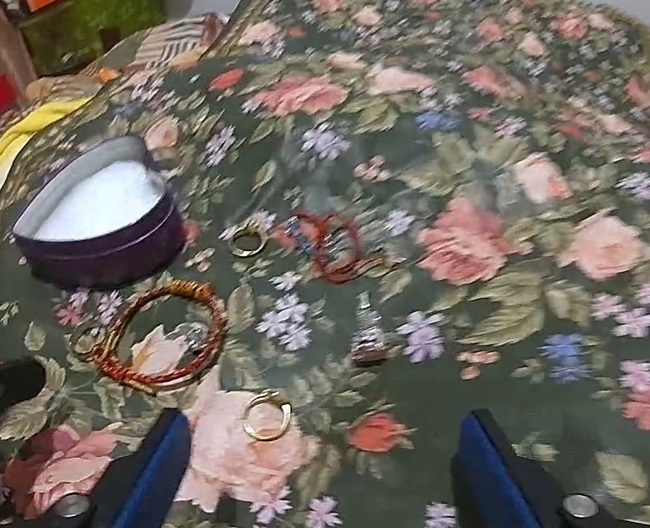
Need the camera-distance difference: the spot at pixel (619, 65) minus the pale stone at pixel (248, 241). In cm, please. 31.7
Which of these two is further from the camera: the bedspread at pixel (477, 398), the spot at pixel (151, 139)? spot at pixel (151, 139)
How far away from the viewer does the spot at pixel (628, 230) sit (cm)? 17.1
